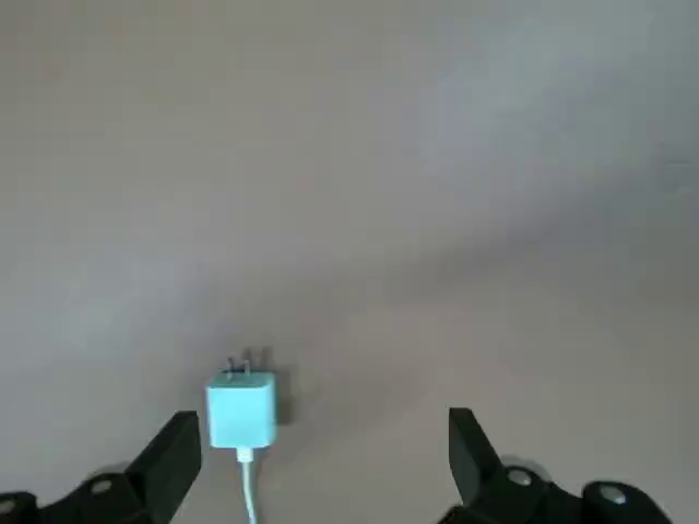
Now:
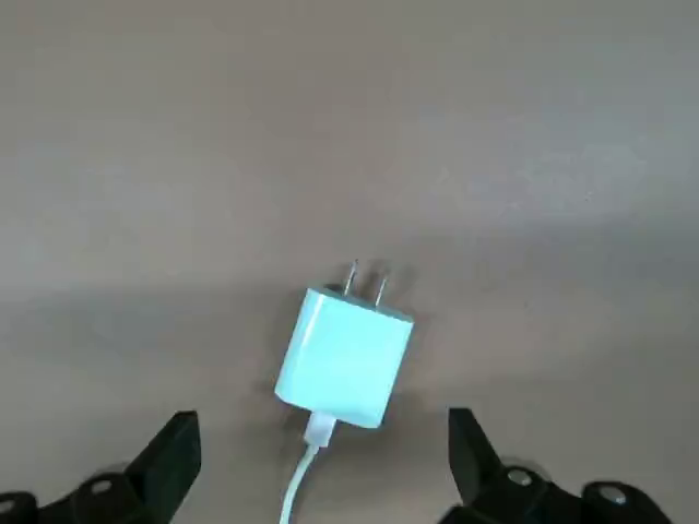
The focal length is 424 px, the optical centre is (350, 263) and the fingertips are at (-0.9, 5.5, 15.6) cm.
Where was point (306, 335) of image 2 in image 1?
[213, 411]
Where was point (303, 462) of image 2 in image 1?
[244, 479]
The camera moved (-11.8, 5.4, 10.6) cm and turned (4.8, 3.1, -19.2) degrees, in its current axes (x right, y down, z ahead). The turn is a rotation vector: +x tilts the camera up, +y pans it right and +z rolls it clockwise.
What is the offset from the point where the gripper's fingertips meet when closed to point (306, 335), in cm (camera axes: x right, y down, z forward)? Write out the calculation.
Match in image 1: (213, 411)
Lens distortion: small
With the camera's turn undone = (213, 411) rotated by (-4.8, -3.1, 19.2) degrees = (134, 394)
Shift in x = 134 - 306 = -172 px
Pixels from centre = 134 - 350 = -216 px
Depth = (focal length * move right - pixels from centre * move ahead) / shift = (424 * (-11.8) - (-216) * 10.6) / (-172) = (-5003.2 - (-2289.6)) / (-172) = -2713.6 / (-172) = 15.8 cm
Right of the camera = (x - centre x) * depth / focal length = (306 - 350) * 15.8 / 424 = -1.6 cm
Down from the camera = (y - centre y) * depth / focal length = (335 - 263) * 15.8 / 424 = 2.7 cm
Offset = (right, down, depth) - fingertips = (-1.6, 2.7, 15.8) - (-0.9, 5.5, 15.6) = (-0.7, -2.8, 0.2) cm
Between the fingers? no
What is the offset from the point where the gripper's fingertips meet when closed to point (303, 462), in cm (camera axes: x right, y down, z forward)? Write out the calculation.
Match in image 1: (244, 479)
Lens distortion: small
With the camera's turn undone = (244, 479) rotated by (-4.8, -3.1, 19.2) degrees = (138, 475)
Shift in x = 138 - 303 = -165 px
Pixels from centre = 138 - 350 = -212 px
Depth = (focal length * move right - pixels from centre * move ahead) / shift = (424 * (-11.8) - (-212) * 10.6) / (-165) = (-5003.2 - (-2247.2)) / (-165) = -2756 / (-165) = 16.7 cm
Right of the camera = (x - centre x) * depth / focal length = (303 - 350) * 16.7 / 424 = -1.9 cm
Down from the camera = (y - centre y) * depth / focal length = (462 - 263) * 16.7 / 424 = 7.8 cm
Offset = (right, down, depth) - fingertips = (-1.9, 7.8, 16.7) - (-0.9, 5.5, 15.6) = (-1.0, 2.3, 1.1) cm
Between the fingers? no
